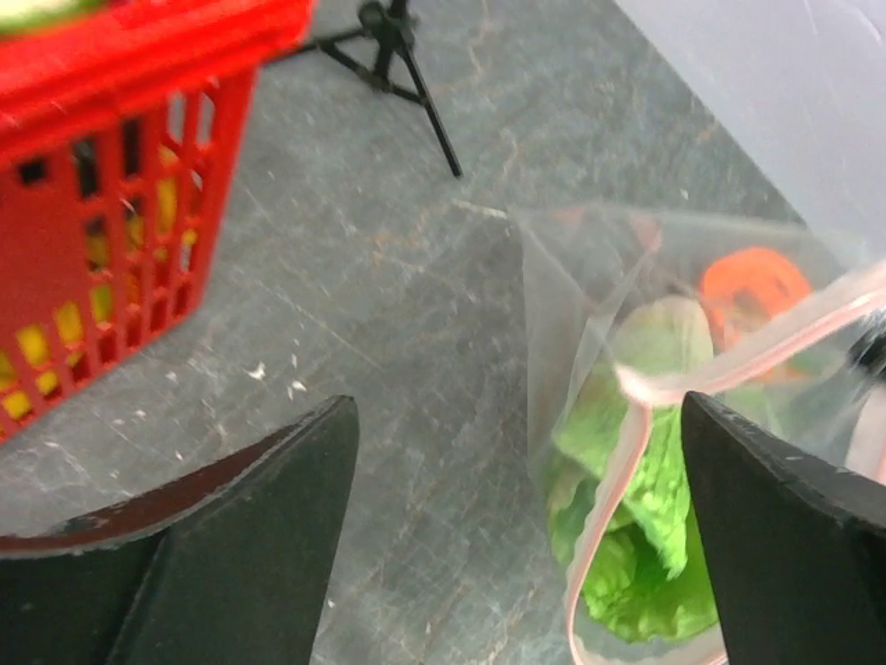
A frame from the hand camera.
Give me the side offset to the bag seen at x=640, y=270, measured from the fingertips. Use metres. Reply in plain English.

Laterally, the bag seen at x=640, y=270 lies away from the gripper tips by 0.108 metres to the right.

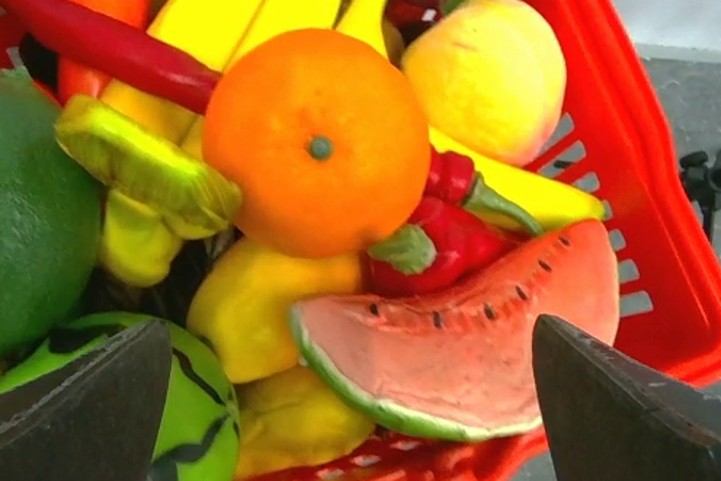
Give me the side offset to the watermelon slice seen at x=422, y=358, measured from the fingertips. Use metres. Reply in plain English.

Laterally, the watermelon slice seen at x=422, y=358 lies away from the gripper tips by 0.024 metres to the right.

